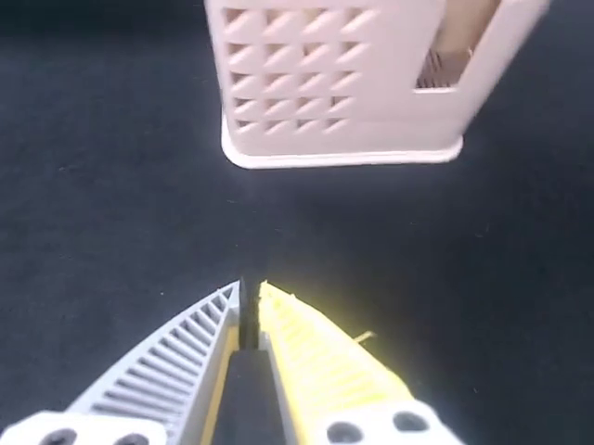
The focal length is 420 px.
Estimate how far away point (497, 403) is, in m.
0.190
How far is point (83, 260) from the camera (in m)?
0.219
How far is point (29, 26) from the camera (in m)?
0.306
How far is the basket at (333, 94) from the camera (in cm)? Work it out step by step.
Physical size: about 13.4 cm
Edges: (219, 84), (496, 84)
Size in the image = 496 - 219 = 277 px
Depth = focal length * physical size / size in the image = 420 * 13.4 / 277 = 20.3 cm
